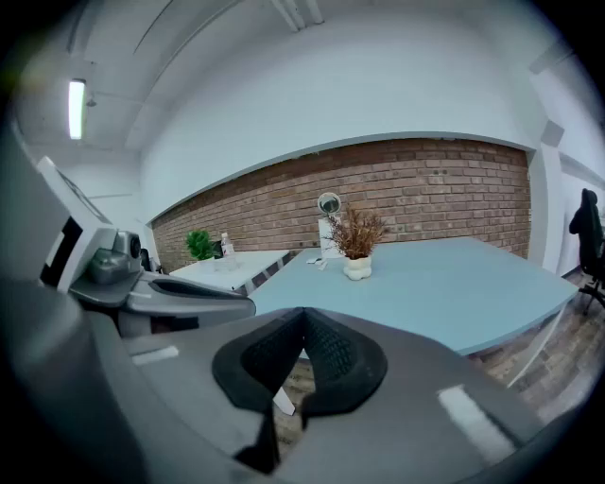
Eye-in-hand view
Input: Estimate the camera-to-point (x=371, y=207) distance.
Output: Roughly 33.7 inches
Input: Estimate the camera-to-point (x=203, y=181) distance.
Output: Roughly 43.6 inches
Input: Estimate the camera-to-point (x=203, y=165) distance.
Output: Roughly 41.9 inches
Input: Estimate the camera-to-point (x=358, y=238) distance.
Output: Roughly 17.4 inches
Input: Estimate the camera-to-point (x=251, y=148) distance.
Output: Roughly 34.9 inches
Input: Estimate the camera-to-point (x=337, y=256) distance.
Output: Roughly 29.2 inches
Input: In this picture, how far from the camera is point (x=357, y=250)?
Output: Roughly 18.1 inches
